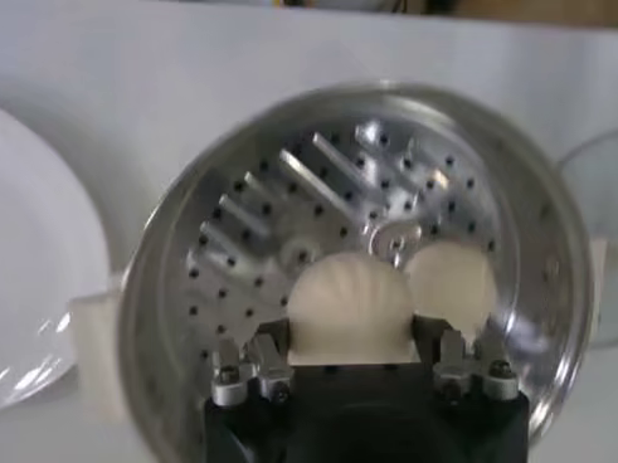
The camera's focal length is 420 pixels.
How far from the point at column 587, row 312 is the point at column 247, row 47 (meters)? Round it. That's roughly 0.37 m.
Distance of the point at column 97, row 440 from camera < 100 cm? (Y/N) Y
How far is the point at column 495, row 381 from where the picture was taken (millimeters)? Estimated at 144 mm.
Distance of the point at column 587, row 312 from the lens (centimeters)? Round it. The camera is 26 cm from the point at column 587, row 312.
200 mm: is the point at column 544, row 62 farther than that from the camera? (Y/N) Y
